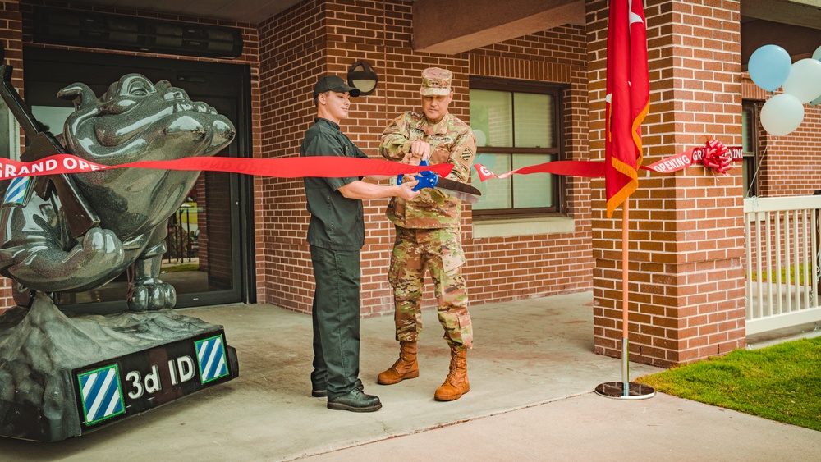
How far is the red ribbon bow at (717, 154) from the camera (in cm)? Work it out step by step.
Endpoints: (716, 139), (716, 175)
True size ~ 26.3 cm
Apparent size = 175 - 139 = 36 px
Focal length ~ 710 px
Depth = focal length * true size / apparent size = 710 * 26.3 / 36 = 518.7 cm
